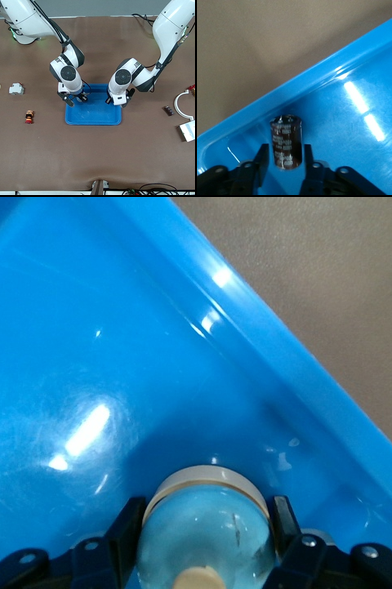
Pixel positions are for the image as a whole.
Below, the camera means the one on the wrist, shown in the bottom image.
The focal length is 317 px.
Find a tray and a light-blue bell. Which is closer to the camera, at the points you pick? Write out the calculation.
Tray: pixel (88, 319), depth ≈ 14.1 cm
Light-blue bell: pixel (206, 535), depth ≈ 11.8 cm
Depths: 11.8 < 14.1
Closer: light-blue bell
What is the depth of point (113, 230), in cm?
12.9
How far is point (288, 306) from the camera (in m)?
0.144
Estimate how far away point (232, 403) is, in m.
0.147
